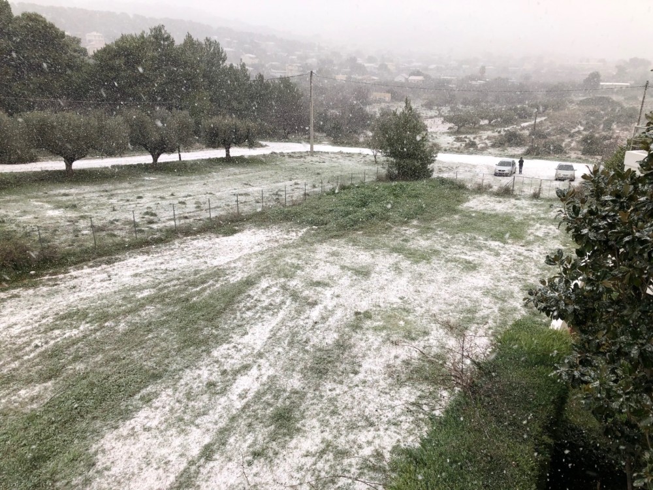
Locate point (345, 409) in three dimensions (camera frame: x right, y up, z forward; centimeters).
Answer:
(36, -319, 757)

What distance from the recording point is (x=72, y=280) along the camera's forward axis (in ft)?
41.2

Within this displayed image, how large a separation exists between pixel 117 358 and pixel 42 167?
27.3 m

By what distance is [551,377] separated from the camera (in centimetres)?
819

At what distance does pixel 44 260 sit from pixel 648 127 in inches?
642

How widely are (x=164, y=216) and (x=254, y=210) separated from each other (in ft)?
14.4

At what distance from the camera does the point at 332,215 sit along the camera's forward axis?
19578mm

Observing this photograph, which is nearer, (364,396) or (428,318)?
(364,396)

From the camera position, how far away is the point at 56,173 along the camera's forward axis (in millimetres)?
27250

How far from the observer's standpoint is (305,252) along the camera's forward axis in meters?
15.4

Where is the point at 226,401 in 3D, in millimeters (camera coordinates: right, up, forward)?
(-1983, -3094, 7715)

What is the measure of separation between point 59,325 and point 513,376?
35.9 feet

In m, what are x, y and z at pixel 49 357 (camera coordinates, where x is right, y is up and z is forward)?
(-6.24, -2.53, 8.80)

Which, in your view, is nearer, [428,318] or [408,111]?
[428,318]

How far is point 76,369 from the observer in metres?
8.41

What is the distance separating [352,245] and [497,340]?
771 cm

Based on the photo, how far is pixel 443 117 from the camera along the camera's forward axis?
76812mm

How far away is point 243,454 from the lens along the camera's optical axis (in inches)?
257

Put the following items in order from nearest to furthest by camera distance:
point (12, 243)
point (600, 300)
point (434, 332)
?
1. point (600, 300)
2. point (434, 332)
3. point (12, 243)

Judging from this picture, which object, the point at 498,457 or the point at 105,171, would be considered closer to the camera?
the point at 498,457

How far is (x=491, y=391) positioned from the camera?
25.3ft

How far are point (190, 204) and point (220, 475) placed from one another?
56.9 feet

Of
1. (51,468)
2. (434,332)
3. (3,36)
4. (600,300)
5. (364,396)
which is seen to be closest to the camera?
(600,300)
